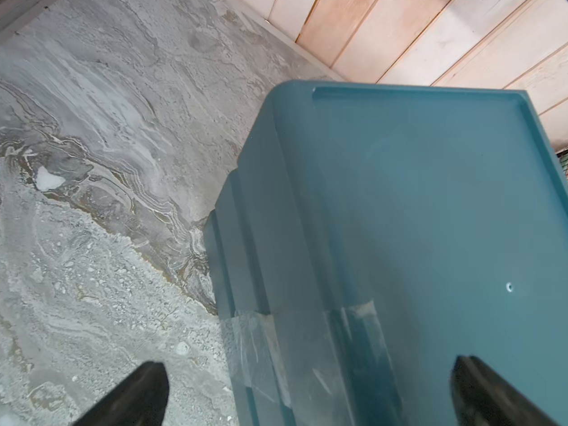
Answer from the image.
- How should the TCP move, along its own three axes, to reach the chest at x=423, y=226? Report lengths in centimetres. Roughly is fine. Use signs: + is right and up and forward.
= (5, 2, 4)
